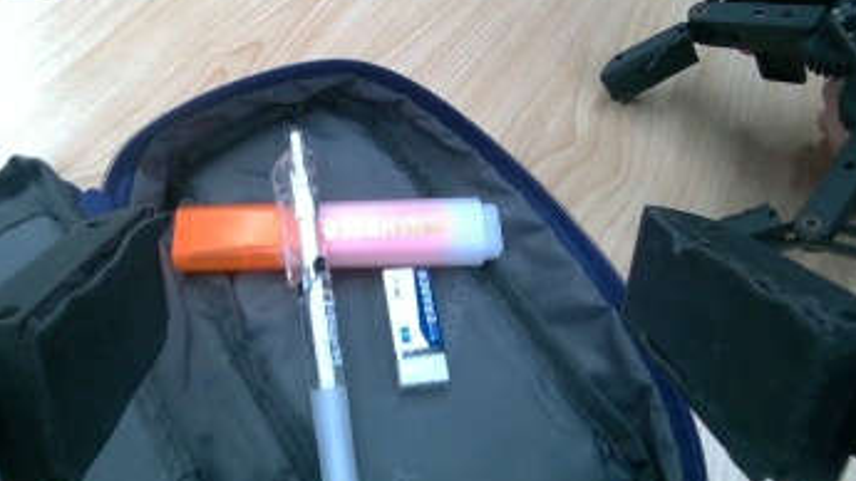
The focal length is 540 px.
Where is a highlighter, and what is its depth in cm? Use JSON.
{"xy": [393, 234], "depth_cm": 19.6}
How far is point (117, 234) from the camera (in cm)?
8.6
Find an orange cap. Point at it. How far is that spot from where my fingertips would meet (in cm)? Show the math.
Where the fingertips would meet: at (410, 250), depth ≈ 11.2 cm
Orange cap: at (224, 234), depth ≈ 19.5 cm
Forward = object depth − fingertip depth = 19.5 − 11.2 = 8.3 cm
Right of the fingertips ≈ -6.0 cm
Down from the fingertips ≈ -0.4 cm
Distance = √(forward² + right² + down²) = √(8.3² + (-6.0)² + (-0.4)²) = 10.2 cm
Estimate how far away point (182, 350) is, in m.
0.18
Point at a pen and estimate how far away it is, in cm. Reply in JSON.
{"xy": [294, 167], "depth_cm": 19.5}
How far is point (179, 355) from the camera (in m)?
0.18
